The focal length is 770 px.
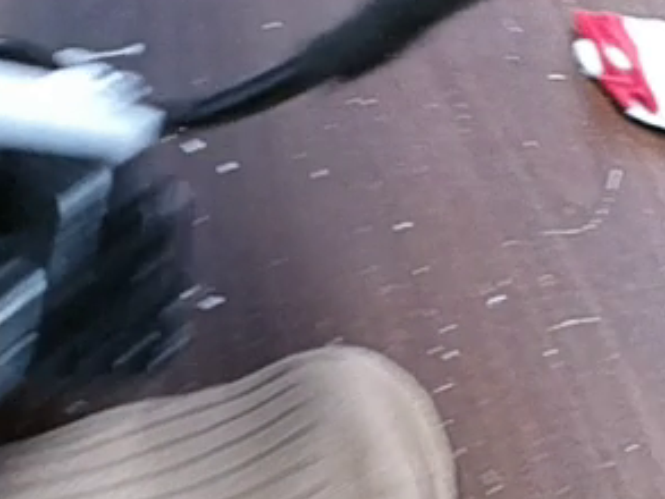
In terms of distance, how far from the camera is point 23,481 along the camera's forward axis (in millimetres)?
182

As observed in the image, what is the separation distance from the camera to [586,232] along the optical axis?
0.27 metres

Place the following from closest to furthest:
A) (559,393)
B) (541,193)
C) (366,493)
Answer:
(366,493) < (559,393) < (541,193)

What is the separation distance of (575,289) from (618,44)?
14.1 centimetres

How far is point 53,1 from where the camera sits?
0.31 metres

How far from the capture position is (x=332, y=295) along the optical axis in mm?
237

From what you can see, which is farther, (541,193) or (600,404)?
(541,193)

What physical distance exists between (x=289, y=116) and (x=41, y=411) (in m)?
0.14

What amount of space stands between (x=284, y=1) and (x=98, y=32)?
0.275 ft

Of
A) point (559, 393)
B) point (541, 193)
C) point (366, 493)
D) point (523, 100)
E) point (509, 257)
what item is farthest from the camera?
point (523, 100)

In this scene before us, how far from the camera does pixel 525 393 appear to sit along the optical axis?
22.6 cm

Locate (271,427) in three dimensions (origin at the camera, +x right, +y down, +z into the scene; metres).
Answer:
(-0.016, 0.048, 0.206)

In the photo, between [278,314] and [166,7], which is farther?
[166,7]

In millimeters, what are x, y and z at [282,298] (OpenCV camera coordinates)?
(-15, 15, 233)

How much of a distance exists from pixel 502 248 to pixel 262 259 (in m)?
0.08

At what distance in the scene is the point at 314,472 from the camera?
7.85 inches

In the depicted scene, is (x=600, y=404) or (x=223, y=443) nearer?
(x=223, y=443)

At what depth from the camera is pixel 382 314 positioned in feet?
0.77

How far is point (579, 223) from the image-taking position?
0.901 ft

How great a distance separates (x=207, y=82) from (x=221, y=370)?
0.12 meters

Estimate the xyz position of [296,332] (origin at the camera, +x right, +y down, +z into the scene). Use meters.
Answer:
(-0.011, 0.024, 0.226)

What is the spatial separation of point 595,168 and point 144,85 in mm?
178

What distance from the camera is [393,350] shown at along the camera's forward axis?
0.748 feet
